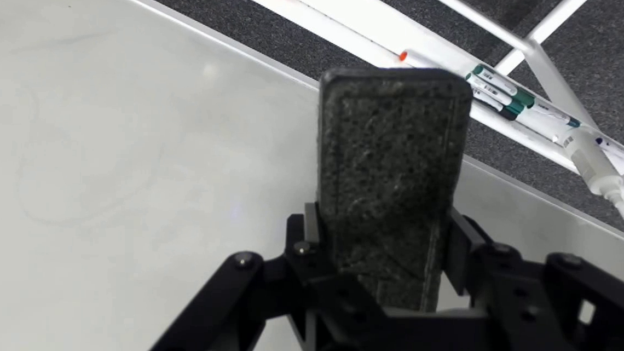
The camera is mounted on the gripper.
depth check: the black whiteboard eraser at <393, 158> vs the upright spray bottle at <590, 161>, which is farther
upright spray bottle
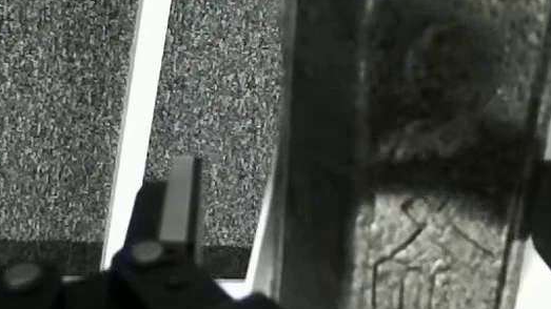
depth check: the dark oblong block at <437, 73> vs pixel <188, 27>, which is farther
pixel <188, 27>
